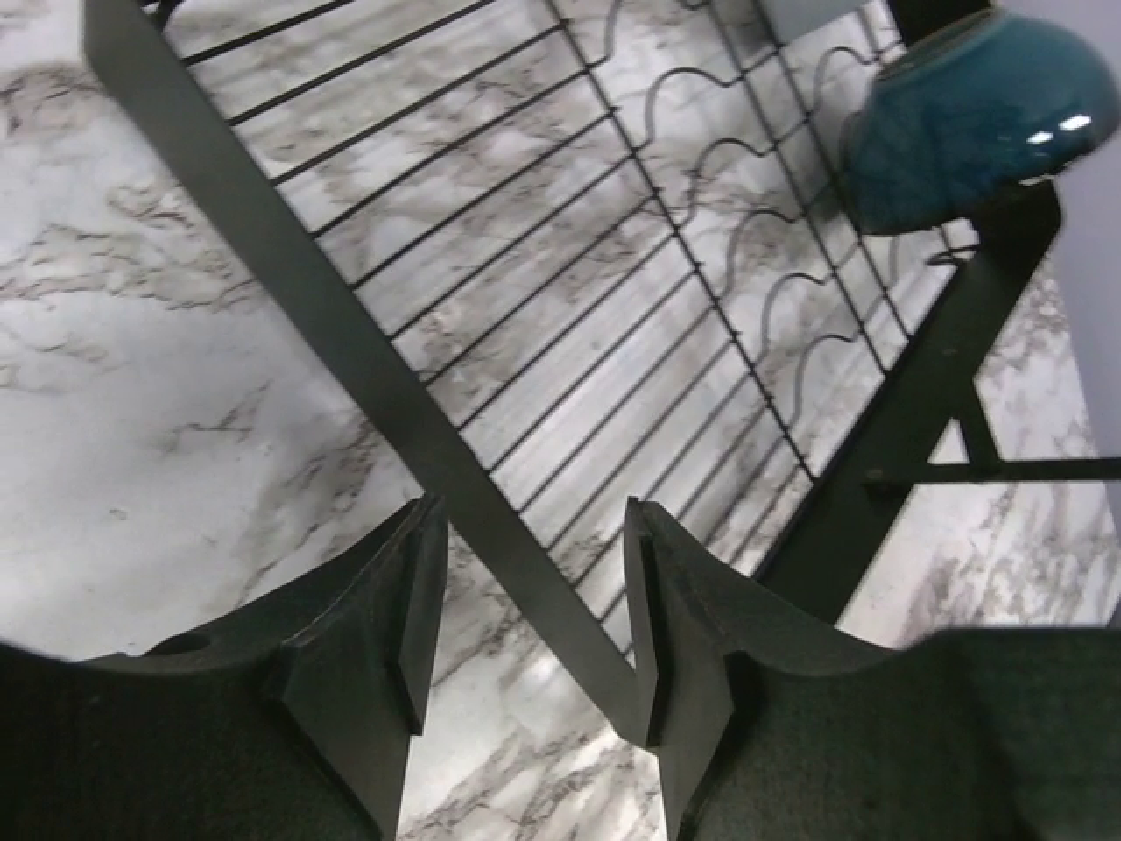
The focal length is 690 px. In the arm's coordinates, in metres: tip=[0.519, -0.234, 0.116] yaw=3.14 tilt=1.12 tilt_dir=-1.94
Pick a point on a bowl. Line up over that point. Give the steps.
Bowl: pixel (999, 100)
Going straight down, the gripper lands at: (374, 515)
Offset right in the picture ≈ 0.236 m
Offset up in the picture ≈ 0.179 m
Picture right, in the arm's axes = (cos(yaw), sin(yaw)) = (cos(3.14), sin(3.14)) = (-1.000, 0.002)
Picture up, in the arm's axes = (-sin(yaw), cos(yaw)) = (-0.002, -1.000)
Move = offset right × picture right + offset up × picture up = 0.236 × (-1.000, 0.002) + 0.179 × (-0.002, -1.000) = (-0.236, -0.179) m
Goal = tip + move = (0.519, -0.234) + (-0.236, -0.179) = (0.283, -0.413) m
Distance to move = √((-0.236)² + (-0.179)²) = 0.296 m
Lined up already (within 0.02 m)? 0.296 ≥ 0.02, so no
